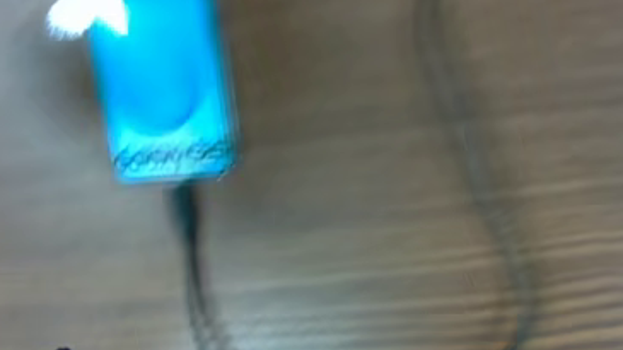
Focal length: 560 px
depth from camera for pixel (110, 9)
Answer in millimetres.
288 mm.

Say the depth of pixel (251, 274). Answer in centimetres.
30.0 cm.

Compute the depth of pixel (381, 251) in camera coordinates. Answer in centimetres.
27.7 cm.

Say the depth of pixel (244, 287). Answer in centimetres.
30.3 cm.

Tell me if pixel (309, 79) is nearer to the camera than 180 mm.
No.

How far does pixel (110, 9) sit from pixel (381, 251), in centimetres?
18.4 cm.

